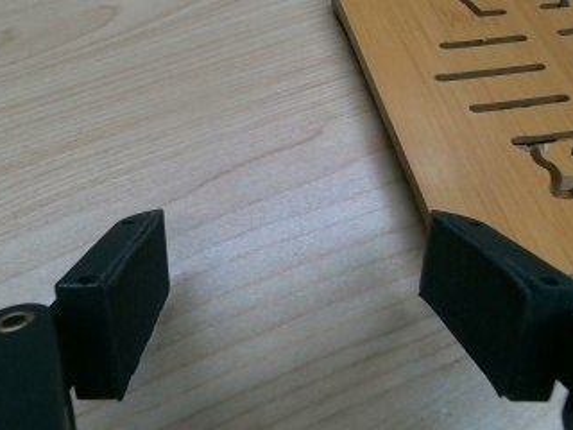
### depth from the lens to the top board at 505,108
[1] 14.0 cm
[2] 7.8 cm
[1] 14.0 cm

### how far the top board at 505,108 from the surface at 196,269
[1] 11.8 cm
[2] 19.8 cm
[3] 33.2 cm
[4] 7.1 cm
[1] 11.8 cm

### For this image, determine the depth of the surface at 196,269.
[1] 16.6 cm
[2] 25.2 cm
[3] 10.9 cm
[3] 10.9 cm

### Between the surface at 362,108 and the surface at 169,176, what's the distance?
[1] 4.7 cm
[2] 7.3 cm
[2] 7.3 cm

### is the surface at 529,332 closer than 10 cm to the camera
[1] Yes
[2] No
[1] Yes

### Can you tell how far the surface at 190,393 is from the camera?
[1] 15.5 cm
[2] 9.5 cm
[2] 9.5 cm

